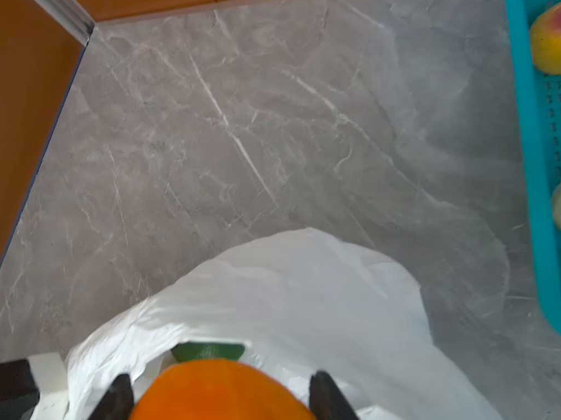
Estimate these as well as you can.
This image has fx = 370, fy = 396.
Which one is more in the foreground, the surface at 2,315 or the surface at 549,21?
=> The surface at 549,21 is in front.
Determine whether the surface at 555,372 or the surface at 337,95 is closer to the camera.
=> The surface at 555,372 is closest.
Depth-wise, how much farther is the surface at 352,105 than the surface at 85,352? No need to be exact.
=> About 0.29 meters further away.
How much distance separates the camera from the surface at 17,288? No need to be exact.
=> I'd estimate 0.58 meters.
